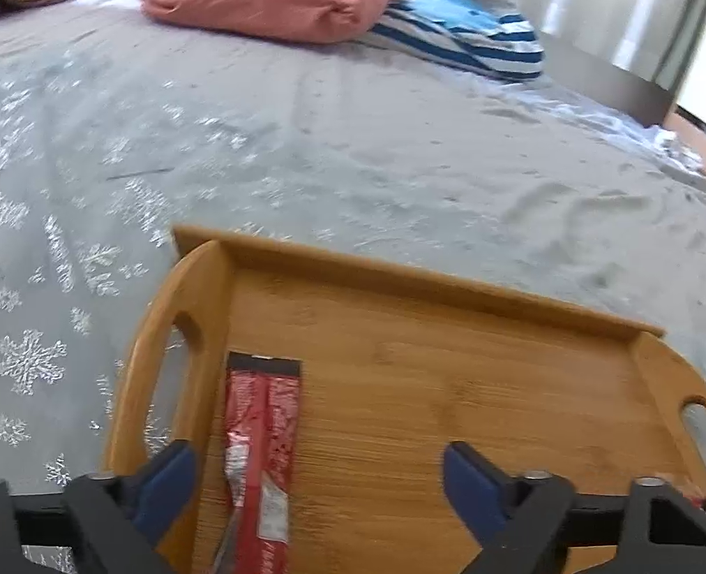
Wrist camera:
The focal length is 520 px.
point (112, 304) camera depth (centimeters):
26
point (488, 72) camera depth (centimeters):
115
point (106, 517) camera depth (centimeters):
7
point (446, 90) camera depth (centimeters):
90
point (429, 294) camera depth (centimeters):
33
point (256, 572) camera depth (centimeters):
15
